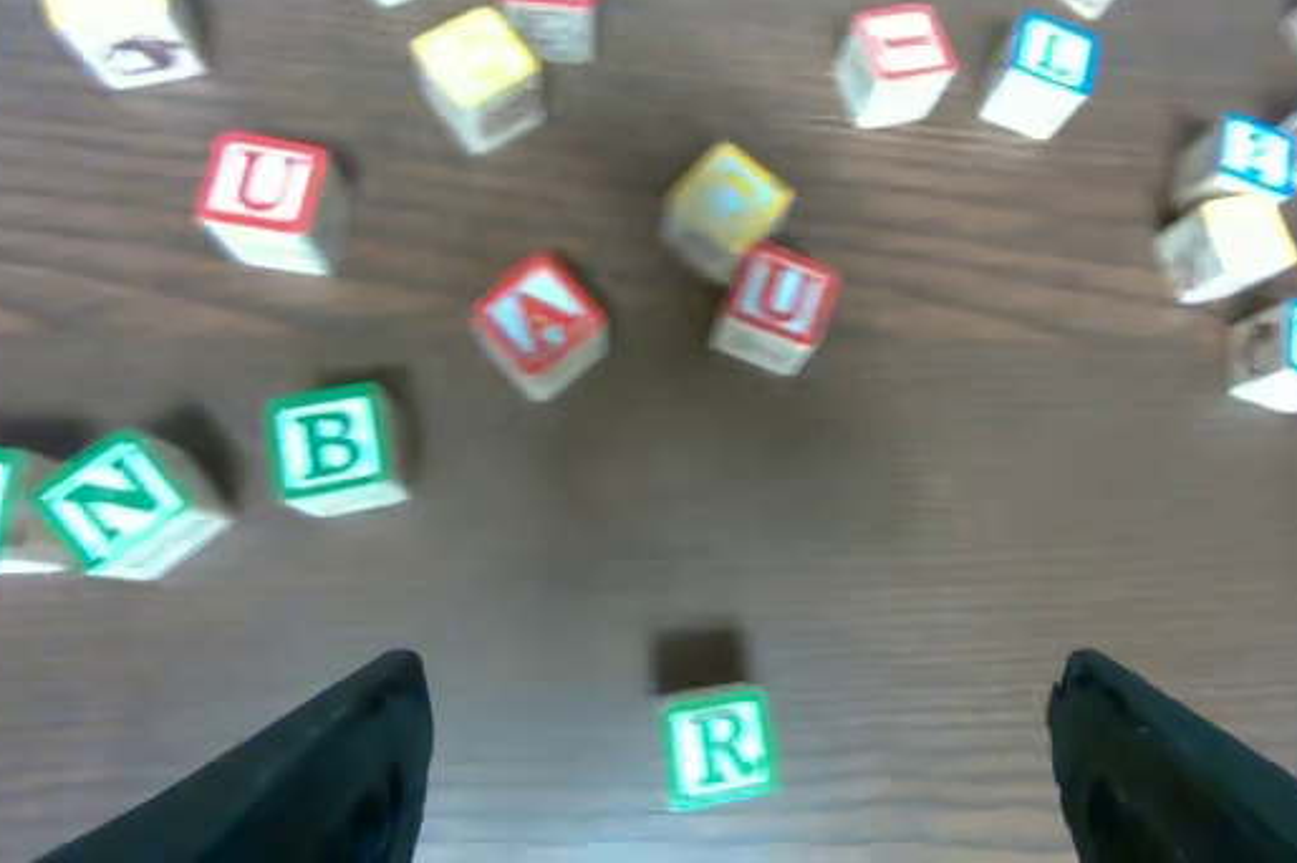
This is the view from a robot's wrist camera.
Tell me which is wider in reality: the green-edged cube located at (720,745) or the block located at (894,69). block
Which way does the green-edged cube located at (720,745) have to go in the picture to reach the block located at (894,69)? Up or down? up
